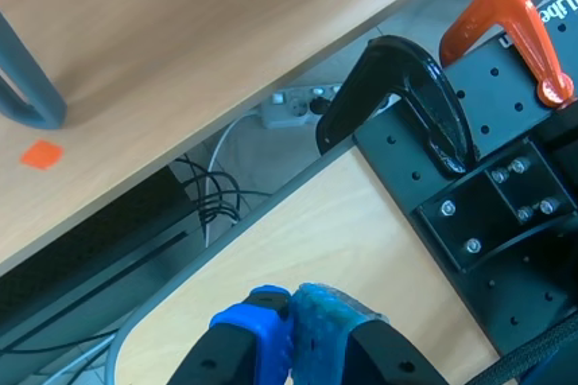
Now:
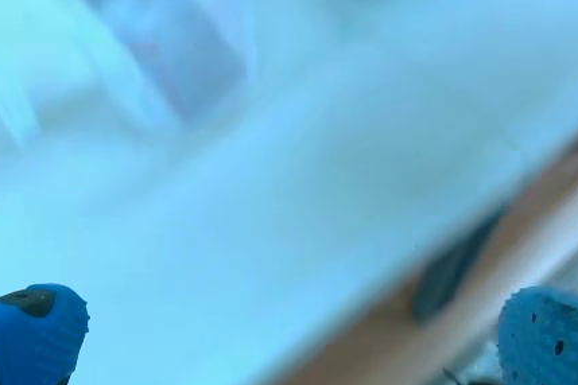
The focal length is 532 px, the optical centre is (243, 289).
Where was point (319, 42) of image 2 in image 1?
out of view
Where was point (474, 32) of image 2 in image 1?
out of view
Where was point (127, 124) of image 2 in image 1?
out of view
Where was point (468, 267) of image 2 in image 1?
out of view
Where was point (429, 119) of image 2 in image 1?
out of view
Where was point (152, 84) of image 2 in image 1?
out of view
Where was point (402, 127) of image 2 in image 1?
out of view
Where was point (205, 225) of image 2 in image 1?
out of view
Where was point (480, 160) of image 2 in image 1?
out of view
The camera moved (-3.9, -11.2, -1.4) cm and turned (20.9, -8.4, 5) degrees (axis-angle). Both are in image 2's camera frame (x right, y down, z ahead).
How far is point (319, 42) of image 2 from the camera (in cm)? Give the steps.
In image 1: out of view, so can't triangulate
Depth ~ 28.4 cm
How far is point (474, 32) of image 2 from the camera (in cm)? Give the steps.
In image 1: out of view, so can't triangulate
Depth ~ 27.4 cm
